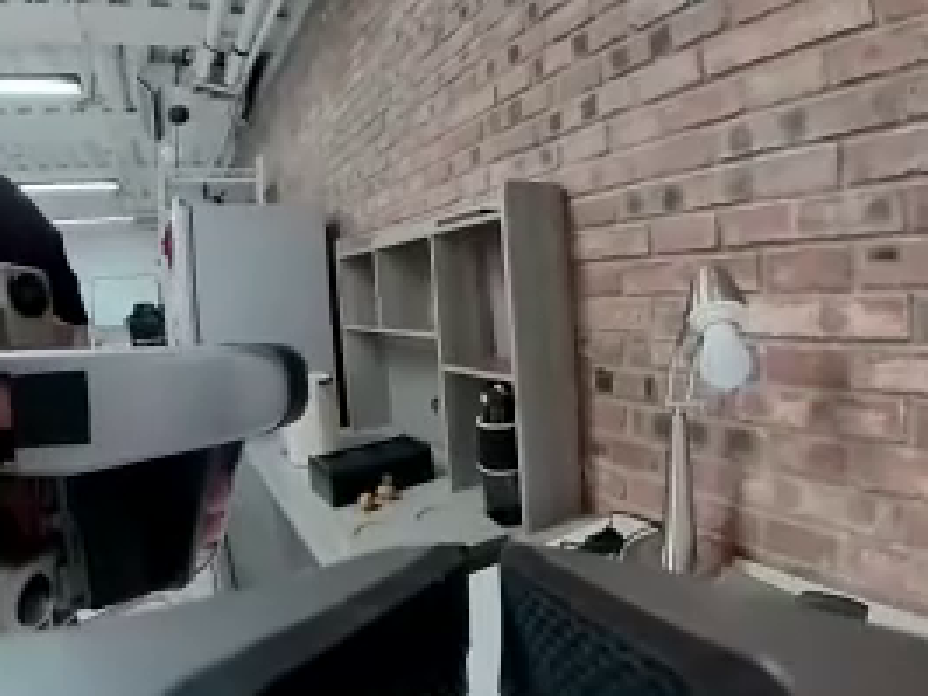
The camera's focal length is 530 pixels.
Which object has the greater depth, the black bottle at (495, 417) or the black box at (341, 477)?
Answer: I'd go with the black box.
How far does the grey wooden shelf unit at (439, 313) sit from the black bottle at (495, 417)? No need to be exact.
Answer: Roughly 269 mm in a straight line.
